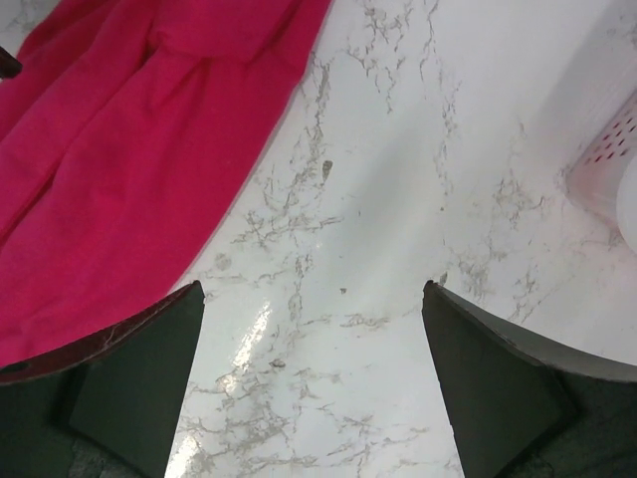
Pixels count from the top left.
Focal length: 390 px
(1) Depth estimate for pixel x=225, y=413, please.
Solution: 0.326 m
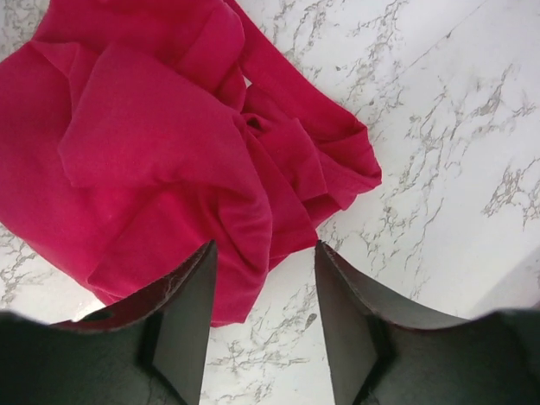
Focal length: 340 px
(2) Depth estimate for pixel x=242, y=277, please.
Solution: 0.189 m
